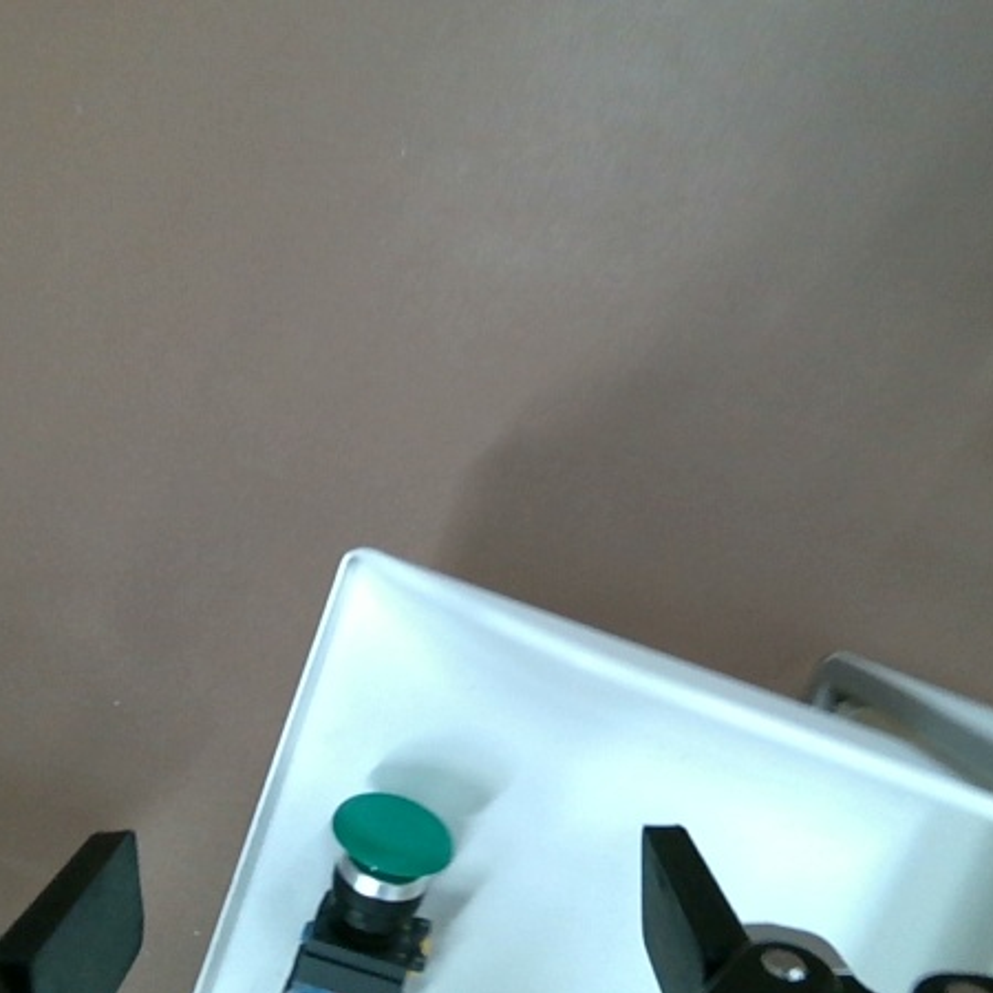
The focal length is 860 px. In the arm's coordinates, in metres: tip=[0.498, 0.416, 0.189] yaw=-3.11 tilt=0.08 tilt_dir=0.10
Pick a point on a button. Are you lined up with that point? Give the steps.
Button: at (389, 870)
Spot straight below the gripper: (438, 677)
Error right in the picture ≈ -0.011 m
Error up in the picture ≈ -0.046 m
Picture right, in the arm's axes = (cos(yaw), sin(yaw)) = (cos(-3.11), sin(-3.11)) = (-1.000, -0.032)
Picture up, in the arm's axes = (-sin(yaw), cos(yaw)) = (0.032, -1.000)
Move = error right × picture right + error up × picture up = -0.011 × (-1.000, -0.032) + (-0.046) × (0.032, -1.000) = (0.010, 0.046) m
New position = tip + move = (0.498, 0.416) + (0.010, 0.046) = (0.508, 0.462) m
Distance to move = √(0.010² + 0.046²) = 0.047 m
Lined up (within 0.02 m)? 0.047 ≥ 0.02, so no
